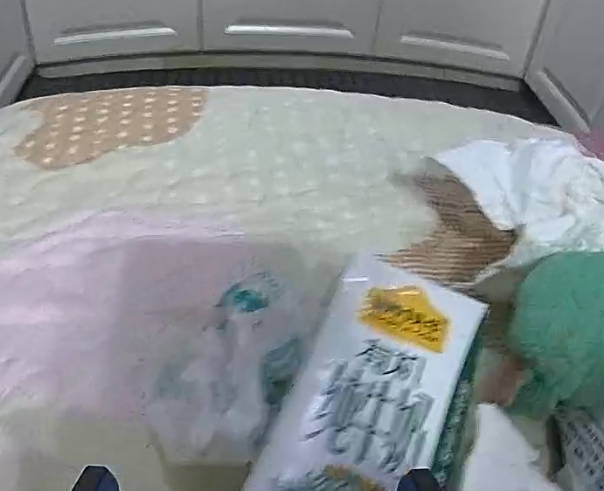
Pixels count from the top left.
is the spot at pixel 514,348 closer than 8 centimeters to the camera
no
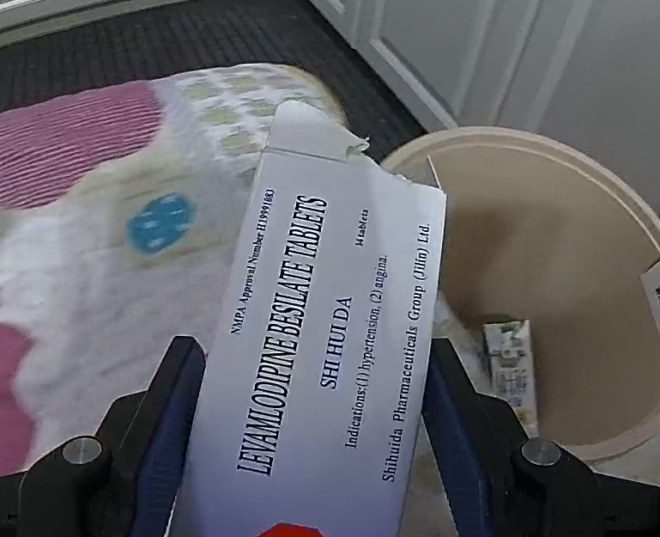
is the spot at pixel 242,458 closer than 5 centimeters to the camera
no
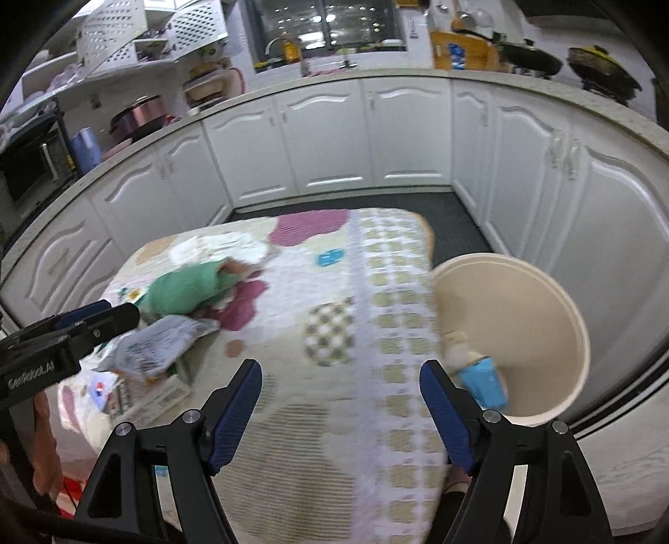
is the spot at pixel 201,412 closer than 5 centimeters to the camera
no
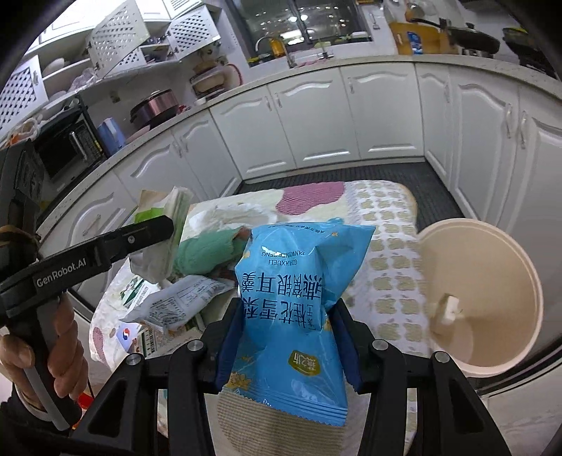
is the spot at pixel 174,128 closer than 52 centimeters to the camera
no
